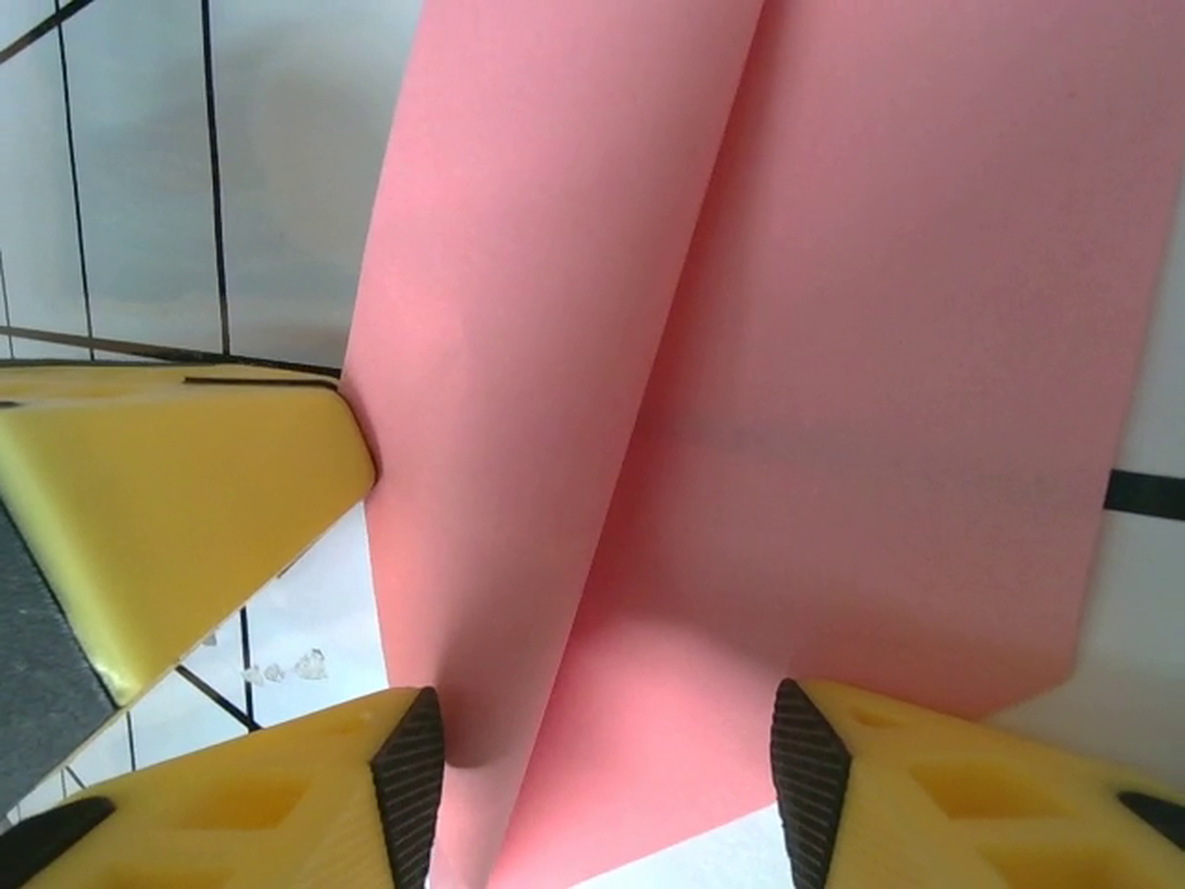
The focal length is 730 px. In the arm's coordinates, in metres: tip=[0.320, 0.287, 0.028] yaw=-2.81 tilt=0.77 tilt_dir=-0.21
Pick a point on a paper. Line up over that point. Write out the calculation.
Paper: pixel (858, 491)
Spot straight below the gripper: (680, 680)
Gap right in the image ≈ 0.025 m
Gap up in the image ≈ 0.029 m
Image right, in the arm's axes = (cos(yaw), sin(yaw)) = (cos(-2.81), sin(-2.81)) = (-0.946, -0.326)
Image up, in the arm's axes = (-sin(yaw), cos(yaw)) = (0.326, -0.946)
Move = gap right * image right + gap up * image up = 0.025 * (-0.946, -0.326) + 0.029 * (0.326, -0.946) = (-0.014, -0.036) m
New position = tip + move = (0.320, 0.287) + (-0.014, -0.036) = (0.306, 0.251) m
Length of the move = sqrt((-0.014)^2 + (-0.036)^2) = 0.039 m
Lined up already (within 0.02 m)? 0.039 >= 0.02, so no
